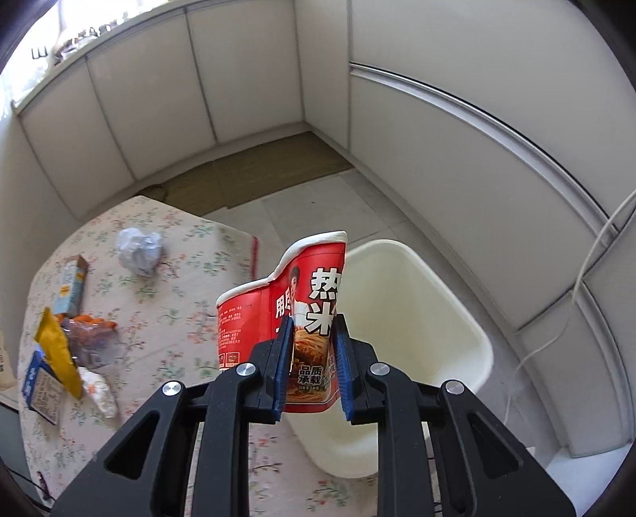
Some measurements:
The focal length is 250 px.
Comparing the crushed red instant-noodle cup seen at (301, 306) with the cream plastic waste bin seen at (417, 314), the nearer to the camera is the crushed red instant-noodle cup.
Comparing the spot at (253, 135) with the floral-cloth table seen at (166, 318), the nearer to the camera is the floral-cloth table seen at (166, 318).
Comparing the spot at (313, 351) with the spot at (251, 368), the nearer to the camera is the spot at (251, 368).
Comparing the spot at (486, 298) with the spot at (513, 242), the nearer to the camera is the spot at (513, 242).
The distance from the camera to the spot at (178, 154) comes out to 0.839 m.
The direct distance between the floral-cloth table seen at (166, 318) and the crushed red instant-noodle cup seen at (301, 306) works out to 0.241 m.
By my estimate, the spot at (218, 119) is 0.814 m from the camera.
